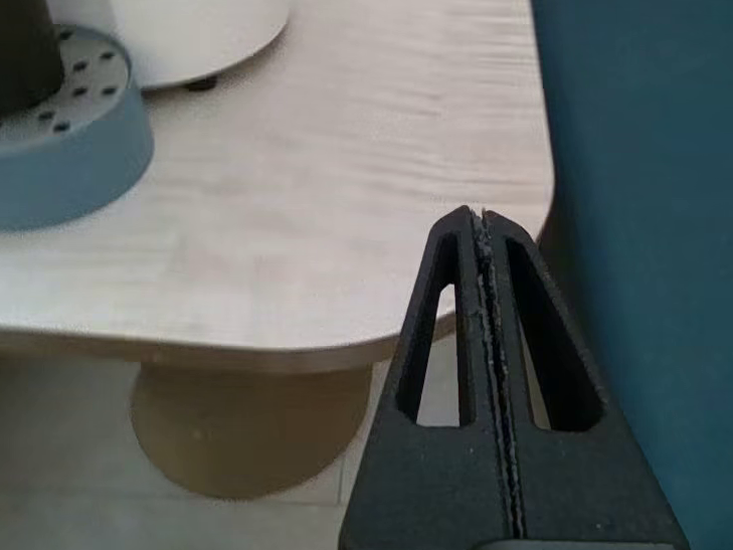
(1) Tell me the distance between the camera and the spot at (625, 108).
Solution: 89.7 centimetres
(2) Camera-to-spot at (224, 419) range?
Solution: 108.5 centimetres
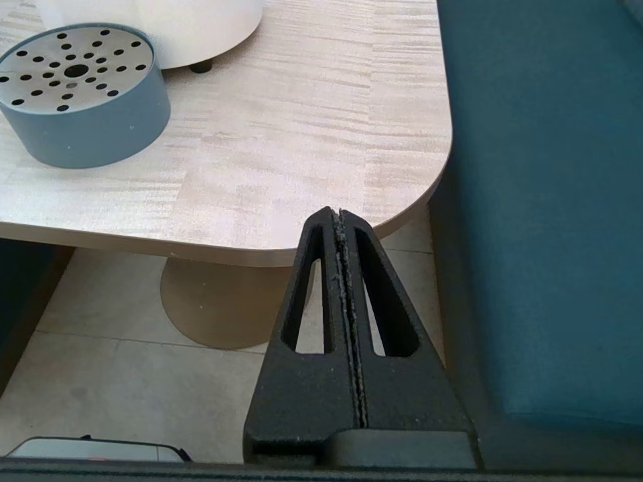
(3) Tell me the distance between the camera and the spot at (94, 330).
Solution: 102.5 centimetres
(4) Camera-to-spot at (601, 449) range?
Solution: 59.3 centimetres
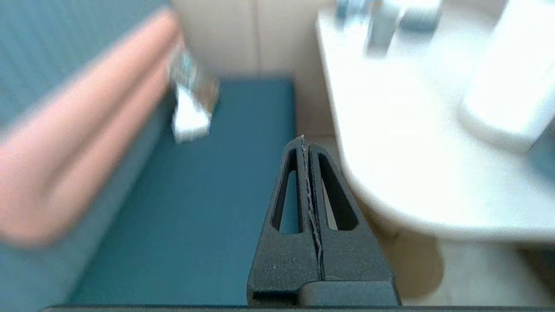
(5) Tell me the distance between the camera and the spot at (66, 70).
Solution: 62.1 centimetres
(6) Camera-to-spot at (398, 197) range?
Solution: 42.5 centimetres
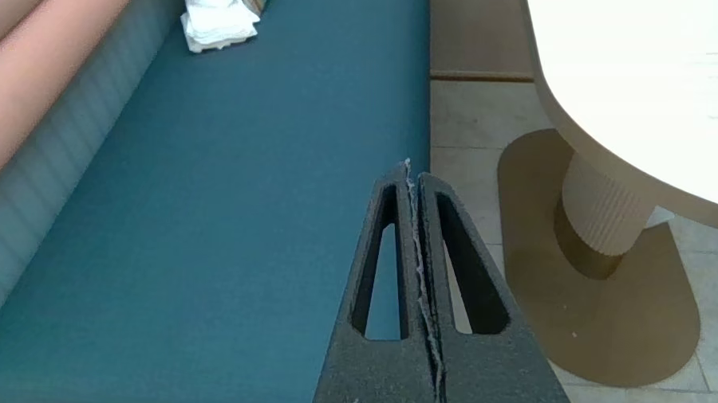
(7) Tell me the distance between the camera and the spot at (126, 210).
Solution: 69.5 centimetres
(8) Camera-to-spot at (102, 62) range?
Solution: 80.5 centimetres
